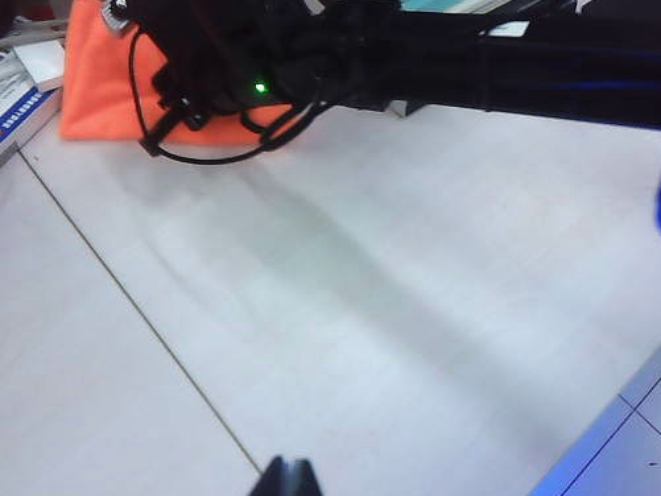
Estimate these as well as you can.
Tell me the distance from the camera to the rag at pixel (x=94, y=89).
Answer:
approximately 54.3 centimetres
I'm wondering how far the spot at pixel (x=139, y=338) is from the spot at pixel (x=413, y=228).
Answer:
approximately 25.4 centimetres
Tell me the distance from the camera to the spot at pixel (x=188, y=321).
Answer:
approximately 48.6 centimetres
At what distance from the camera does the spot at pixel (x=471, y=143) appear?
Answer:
approximately 61.4 centimetres
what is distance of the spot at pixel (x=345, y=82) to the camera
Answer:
approximately 39.1 centimetres
